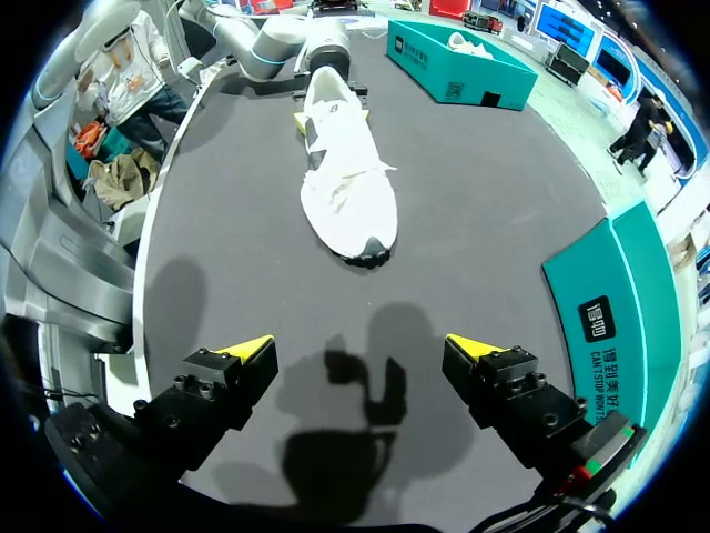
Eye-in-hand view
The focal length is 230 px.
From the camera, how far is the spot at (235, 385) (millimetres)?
65 mm
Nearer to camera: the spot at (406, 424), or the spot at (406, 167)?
the spot at (406, 424)
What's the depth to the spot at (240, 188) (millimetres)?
329 mm
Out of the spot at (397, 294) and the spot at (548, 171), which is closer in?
the spot at (397, 294)
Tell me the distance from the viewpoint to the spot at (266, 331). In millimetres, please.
245 mm
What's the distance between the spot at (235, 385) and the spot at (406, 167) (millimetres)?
350 mm
